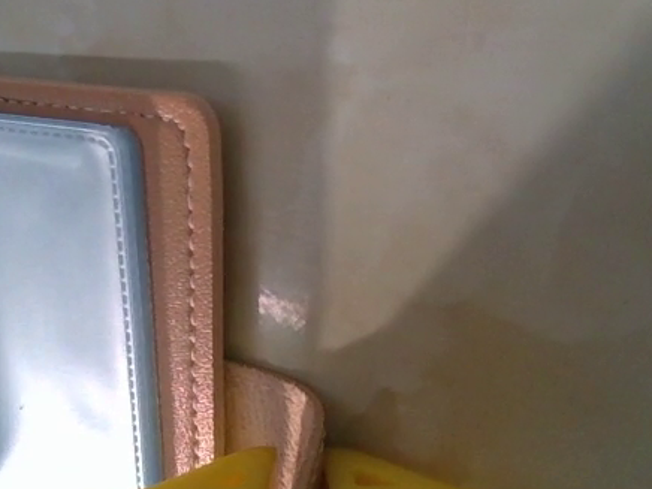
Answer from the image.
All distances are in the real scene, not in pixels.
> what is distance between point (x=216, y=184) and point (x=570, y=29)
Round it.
5 centimeters
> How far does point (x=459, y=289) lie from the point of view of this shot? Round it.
8 centimeters
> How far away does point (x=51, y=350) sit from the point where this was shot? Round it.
9 centimeters
